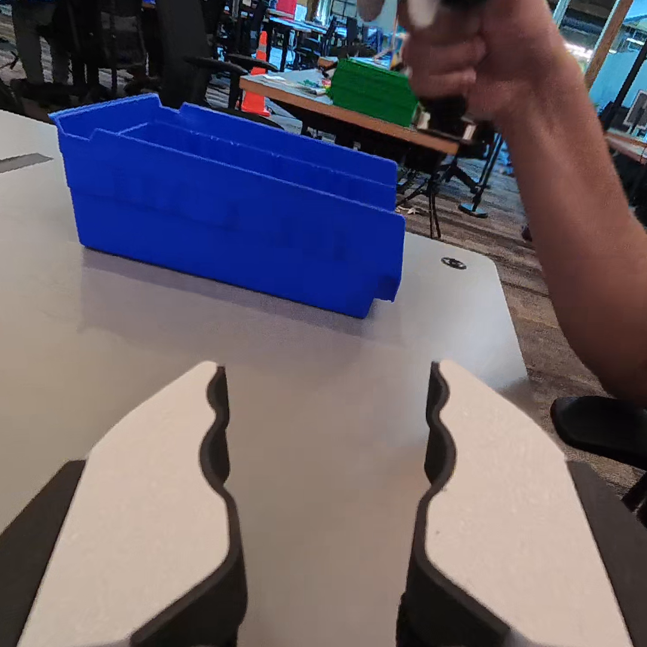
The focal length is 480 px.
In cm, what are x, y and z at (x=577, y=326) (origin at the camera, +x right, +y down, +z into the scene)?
(21.4, 0.6, 40.3)

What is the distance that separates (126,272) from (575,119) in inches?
14.62

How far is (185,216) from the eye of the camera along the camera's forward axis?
421 mm

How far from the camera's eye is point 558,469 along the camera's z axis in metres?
0.084

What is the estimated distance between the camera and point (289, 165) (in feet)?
1.918

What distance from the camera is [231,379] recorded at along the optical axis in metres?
0.335

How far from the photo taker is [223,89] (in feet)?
17.968

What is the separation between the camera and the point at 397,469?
0.291 meters

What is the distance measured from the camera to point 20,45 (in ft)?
11.282

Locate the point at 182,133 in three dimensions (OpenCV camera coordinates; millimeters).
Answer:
(-155, -203, 583)

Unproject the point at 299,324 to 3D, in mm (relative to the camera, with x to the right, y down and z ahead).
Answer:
(-19, 6, 421)

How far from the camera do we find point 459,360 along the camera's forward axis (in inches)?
17.04

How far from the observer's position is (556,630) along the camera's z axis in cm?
5.6
